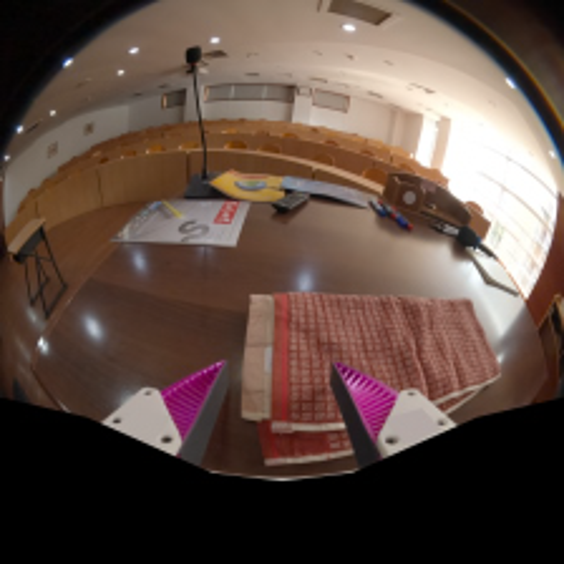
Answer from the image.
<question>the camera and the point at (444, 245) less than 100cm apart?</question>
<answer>Yes.</answer>
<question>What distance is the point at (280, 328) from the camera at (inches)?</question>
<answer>Approximately 9.7in.</answer>
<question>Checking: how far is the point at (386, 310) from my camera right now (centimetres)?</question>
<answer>Approximately 27.9cm.</answer>
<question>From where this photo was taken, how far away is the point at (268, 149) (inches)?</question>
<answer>Approximately 111.1in.</answer>
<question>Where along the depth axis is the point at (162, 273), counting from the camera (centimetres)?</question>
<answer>Approximately 30.2cm.</answer>
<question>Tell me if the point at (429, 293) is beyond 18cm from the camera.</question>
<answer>Yes.</answer>
